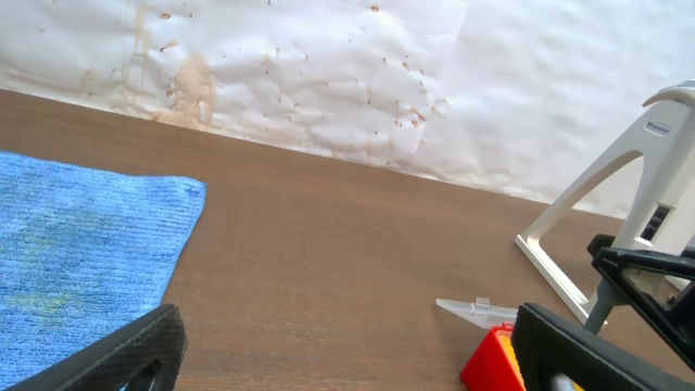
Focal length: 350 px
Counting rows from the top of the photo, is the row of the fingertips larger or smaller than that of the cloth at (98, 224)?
The row number is larger for the fingertips.
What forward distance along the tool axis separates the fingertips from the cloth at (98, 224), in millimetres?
It's 200 mm.
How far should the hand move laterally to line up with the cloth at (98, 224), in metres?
Estimate: 0.24 m left.
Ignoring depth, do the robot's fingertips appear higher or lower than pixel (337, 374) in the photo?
In the photo, the robot's fingertips appear higher than pixel (337, 374).
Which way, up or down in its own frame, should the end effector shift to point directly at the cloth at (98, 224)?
It's down in the gripper's frame.
